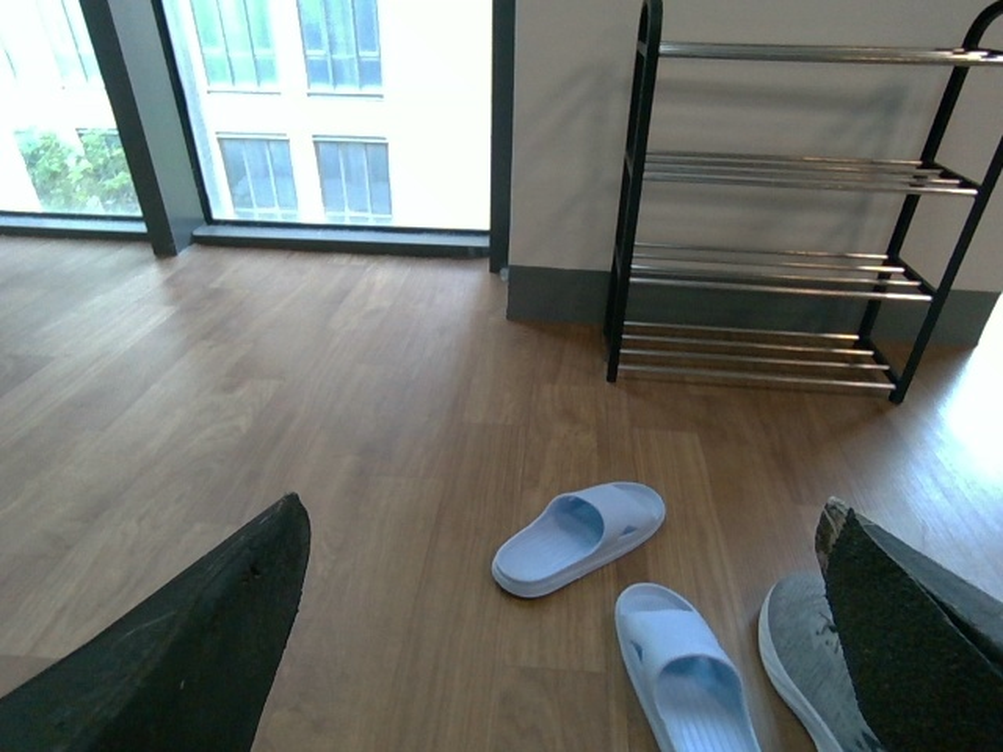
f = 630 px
Question: After spinning the image half a turn, is the grey sneaker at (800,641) on the right-hand side?
Answer: no

Question: If a sideways scanning beam hits the angled slide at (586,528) after the grey sneaker, is it travelling toward the right or left?
Answer: left

Question: With scissors working down from the picture's top, which of the angled slide or the grey sneaker do they reach first?
Answer: the angled slide

Question: Rotating the picture 90 degrees counterclockwise, which would sit farther right, the angled slide or the grey sneaker?
Answer: the grey sneaker

